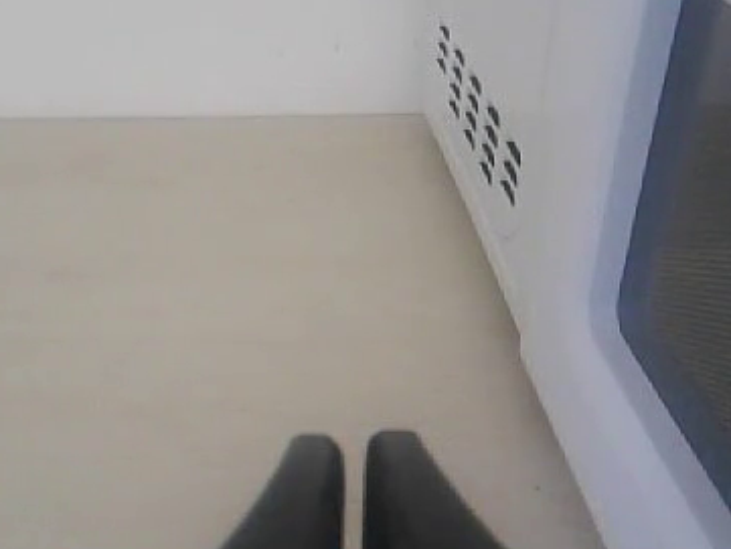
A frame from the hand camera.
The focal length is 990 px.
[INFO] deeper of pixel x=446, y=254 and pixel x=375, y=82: Pixel x=375, y=82
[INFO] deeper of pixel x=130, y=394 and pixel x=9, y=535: Pixel x=130, y=394
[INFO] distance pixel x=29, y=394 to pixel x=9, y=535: 8.1 cm
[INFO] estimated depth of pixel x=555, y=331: 39.6 cm
